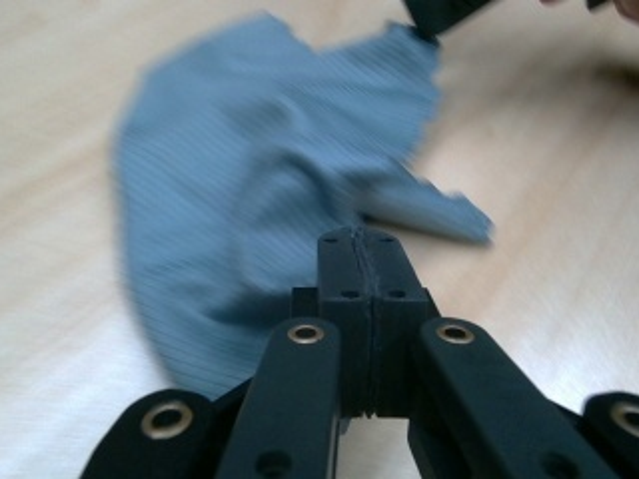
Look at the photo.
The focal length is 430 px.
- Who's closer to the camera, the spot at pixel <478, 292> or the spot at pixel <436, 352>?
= spot at pixel <436, 352>
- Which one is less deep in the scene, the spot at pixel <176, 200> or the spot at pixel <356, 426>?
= spot at pixel <356, 426>
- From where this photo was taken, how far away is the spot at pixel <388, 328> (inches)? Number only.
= 3.0
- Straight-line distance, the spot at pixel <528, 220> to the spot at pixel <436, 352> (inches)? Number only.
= 5.0
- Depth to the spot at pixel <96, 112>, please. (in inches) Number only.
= 7.3
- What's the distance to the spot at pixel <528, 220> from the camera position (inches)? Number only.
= 6.8
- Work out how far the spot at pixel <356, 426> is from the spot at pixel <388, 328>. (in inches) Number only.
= 2.1
